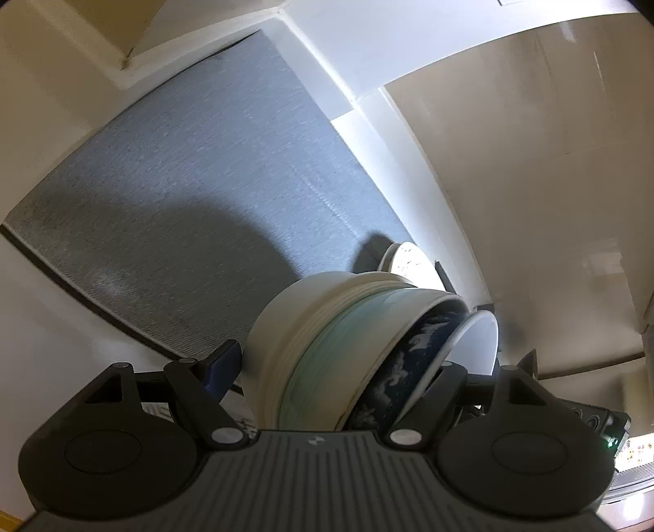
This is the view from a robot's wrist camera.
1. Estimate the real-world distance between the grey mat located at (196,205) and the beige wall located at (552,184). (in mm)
They're about 622mm apart.
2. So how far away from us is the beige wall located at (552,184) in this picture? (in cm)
That's 46.1cm.
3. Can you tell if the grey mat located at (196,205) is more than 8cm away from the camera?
yes
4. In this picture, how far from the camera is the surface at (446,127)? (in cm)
45.7cm from the camera.
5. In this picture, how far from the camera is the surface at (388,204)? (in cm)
About 43.6cm.
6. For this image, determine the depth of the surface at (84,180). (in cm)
Roughly 12.9cm.
